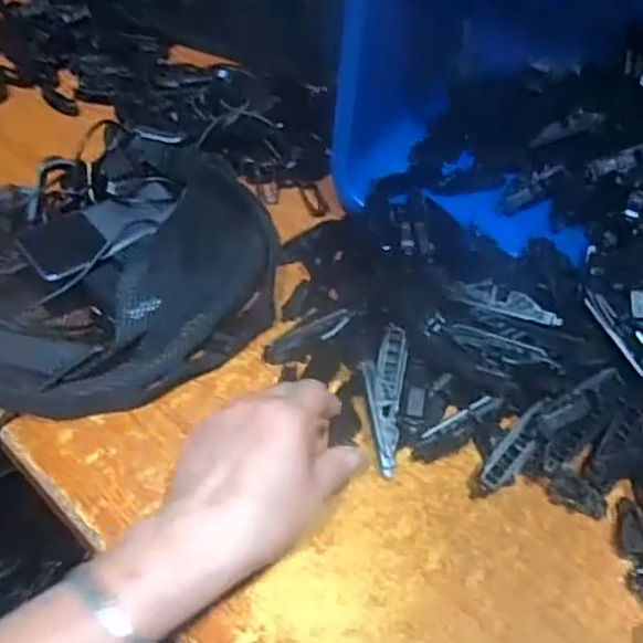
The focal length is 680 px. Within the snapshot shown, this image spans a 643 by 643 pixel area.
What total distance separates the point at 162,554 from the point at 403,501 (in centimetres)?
18.1

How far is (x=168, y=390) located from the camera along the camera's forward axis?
498 millimetres

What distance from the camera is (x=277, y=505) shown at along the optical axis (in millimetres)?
347

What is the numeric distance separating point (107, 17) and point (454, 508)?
2.547 ft

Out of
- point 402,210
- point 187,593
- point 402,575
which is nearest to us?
point 187,593

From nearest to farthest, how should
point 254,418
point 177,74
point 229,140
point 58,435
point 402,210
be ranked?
point 254,418
point 58,435
point 402,210
point 229,140
point 177,74

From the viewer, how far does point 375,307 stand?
53.1cm

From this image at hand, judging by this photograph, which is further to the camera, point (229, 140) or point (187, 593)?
point (229, 140)

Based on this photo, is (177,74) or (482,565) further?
(177,74)

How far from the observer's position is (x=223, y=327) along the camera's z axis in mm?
520

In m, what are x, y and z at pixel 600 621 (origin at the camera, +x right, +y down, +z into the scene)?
(0.163, 0.175, 0.399)

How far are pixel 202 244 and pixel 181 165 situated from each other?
0.115 m

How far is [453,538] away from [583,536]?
0.085m

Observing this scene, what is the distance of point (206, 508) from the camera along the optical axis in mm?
337

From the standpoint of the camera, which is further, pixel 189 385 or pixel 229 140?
pixel 229 140

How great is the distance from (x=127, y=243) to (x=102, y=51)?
43.3 centimetres

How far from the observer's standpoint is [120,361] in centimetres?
48.4

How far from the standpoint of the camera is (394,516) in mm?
438

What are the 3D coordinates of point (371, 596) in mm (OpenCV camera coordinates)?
(30, 161, 401)

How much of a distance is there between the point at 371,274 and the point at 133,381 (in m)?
0.204

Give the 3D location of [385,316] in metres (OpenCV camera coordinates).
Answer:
(0.049, -0.004, 0.526)

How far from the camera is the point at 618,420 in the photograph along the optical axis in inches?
18.06

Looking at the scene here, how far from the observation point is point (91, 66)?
2.669ft
